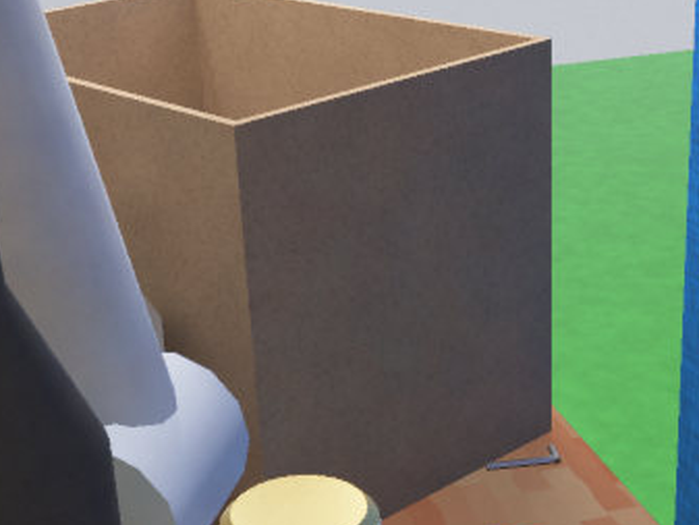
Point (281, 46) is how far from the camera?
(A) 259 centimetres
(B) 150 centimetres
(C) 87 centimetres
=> (C) 87 centimetres
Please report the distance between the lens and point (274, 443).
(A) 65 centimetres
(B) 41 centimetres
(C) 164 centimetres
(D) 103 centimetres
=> (A) 65 centimetres
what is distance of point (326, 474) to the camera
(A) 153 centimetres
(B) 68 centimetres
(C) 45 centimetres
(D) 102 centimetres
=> (B) 68 centimetres
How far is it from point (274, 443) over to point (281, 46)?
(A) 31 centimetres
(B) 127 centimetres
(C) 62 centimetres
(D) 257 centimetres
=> (A) 31 centimetres
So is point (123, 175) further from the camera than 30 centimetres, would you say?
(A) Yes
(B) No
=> (A) Yes
